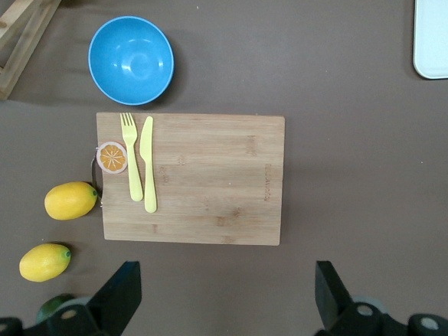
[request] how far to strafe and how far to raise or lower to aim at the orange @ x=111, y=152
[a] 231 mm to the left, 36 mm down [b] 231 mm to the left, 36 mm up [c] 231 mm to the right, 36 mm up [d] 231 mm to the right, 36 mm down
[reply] b
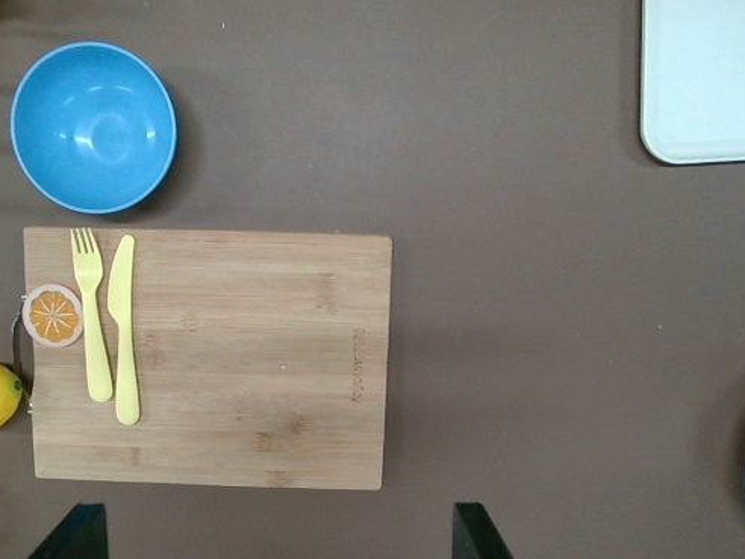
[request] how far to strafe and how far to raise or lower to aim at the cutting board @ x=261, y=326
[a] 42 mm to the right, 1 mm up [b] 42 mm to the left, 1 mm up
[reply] b
